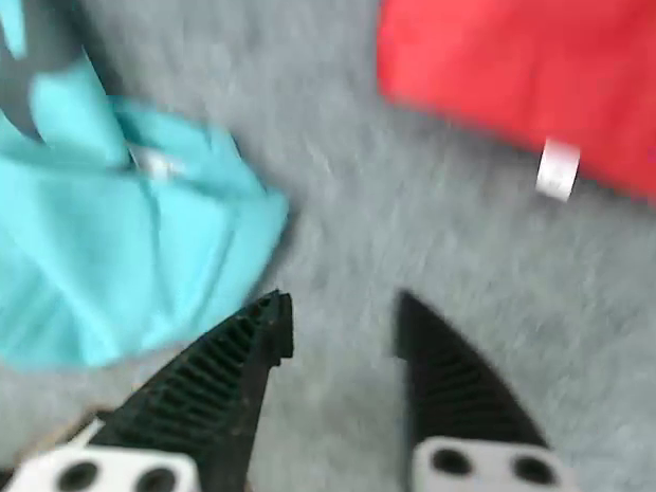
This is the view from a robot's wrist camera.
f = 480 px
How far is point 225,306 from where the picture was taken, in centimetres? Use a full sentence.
The distance from the camera to point 225,306 is 20.5cm.
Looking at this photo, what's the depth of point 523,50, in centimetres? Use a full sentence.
Point 523,50 lies at roughly 17.4cm from the camera.
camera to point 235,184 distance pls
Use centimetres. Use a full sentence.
Looking through the camera, point 235,184 is about 20.3cm away.
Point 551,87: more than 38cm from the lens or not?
Nope
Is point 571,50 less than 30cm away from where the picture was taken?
Yep
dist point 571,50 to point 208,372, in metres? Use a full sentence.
Measured in 3D, the distance from point 571,50 to point 208,372 is 0.168m.
